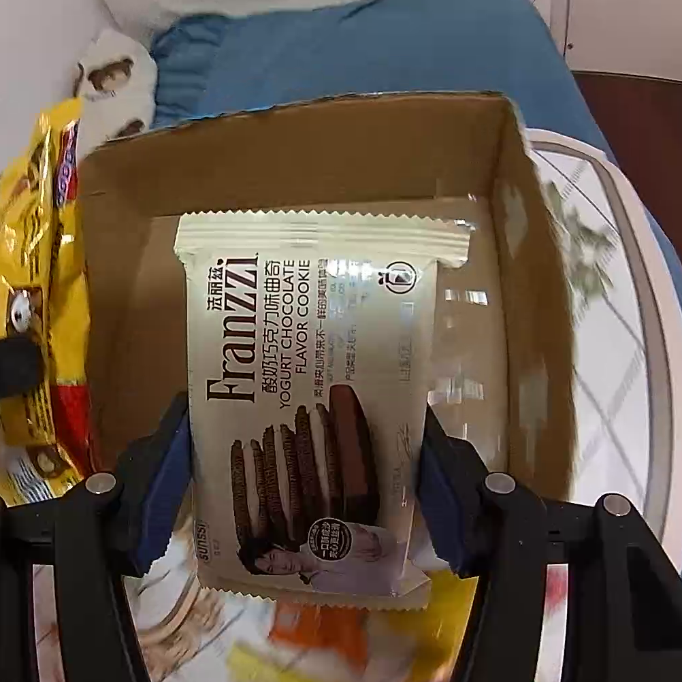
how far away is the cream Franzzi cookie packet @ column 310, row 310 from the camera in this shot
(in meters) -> 0.097 meters.
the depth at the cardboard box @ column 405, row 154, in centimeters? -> 28.1 centimeters.
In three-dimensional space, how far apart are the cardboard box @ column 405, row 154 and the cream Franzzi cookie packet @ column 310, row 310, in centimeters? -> 22.2 centimeters.
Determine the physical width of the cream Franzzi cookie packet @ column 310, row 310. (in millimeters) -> 57 millimeters.
